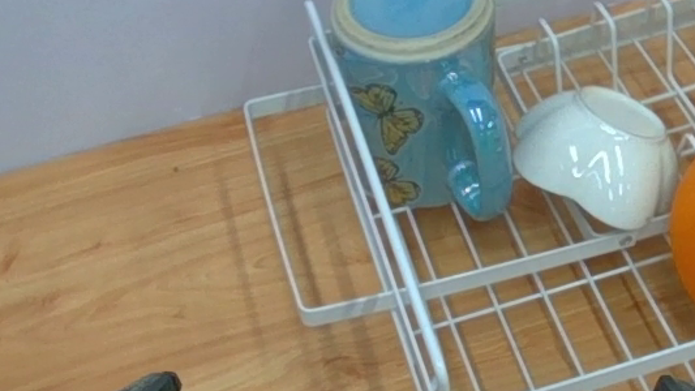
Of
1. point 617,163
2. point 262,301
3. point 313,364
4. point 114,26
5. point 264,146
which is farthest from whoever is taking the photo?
point 264,146

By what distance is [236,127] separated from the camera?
0.638 m

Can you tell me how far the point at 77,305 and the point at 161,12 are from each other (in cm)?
19.8

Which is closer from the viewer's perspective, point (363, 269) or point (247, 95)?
point (363, 269)

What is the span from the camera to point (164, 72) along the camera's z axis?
61.4 centimetres

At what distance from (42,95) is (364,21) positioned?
0.896ft

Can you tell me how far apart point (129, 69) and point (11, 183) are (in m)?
0.124

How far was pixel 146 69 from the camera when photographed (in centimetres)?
60.9

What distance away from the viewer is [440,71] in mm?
426

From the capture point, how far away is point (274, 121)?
636 millimetres

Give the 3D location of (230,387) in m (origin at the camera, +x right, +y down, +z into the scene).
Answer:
(-0.068, 0.113, 0.493)

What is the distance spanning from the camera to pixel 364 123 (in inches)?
18.14

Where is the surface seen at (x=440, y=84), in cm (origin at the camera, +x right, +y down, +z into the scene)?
(4.7, -5.5, 43.1)

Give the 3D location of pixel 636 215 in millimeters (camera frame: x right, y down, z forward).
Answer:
(152, 10, 436)

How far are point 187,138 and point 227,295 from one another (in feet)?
0.485

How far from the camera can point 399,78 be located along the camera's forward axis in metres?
0.430

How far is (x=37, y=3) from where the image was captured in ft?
1.830

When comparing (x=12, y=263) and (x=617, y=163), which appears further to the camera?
(x=12, y=263)

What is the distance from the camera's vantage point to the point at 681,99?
52.6cm

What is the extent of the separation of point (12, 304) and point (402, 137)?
283 millimetres

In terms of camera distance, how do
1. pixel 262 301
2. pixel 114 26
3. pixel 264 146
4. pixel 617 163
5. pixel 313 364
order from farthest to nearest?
pixel 264 146 > pixel 114 26 > pixel 262 301 > pixel 313 364 > pixel 617 163

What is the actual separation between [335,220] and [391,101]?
142 mm
